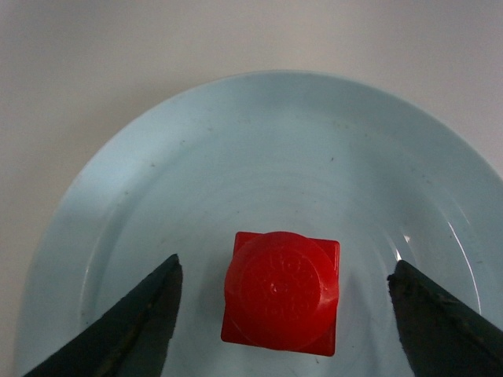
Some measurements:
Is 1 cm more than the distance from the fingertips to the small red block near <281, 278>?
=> Nope
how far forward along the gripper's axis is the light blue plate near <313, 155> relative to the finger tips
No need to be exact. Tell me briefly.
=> Estimated 5 cm.
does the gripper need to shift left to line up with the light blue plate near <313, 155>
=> Nope
